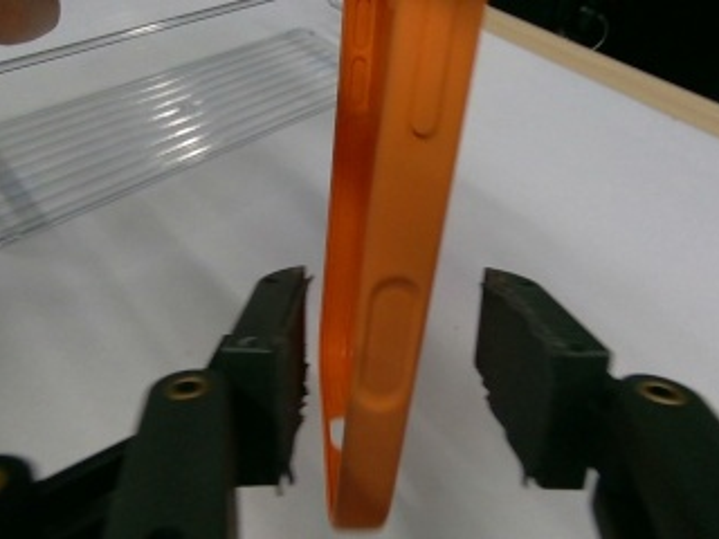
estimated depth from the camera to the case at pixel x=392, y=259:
6.0 cm.
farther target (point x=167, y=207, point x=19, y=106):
Point x=19, y=106.
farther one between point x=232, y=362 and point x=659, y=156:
Point x=659, y=156.
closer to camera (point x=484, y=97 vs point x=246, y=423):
Point x=246, y=423.
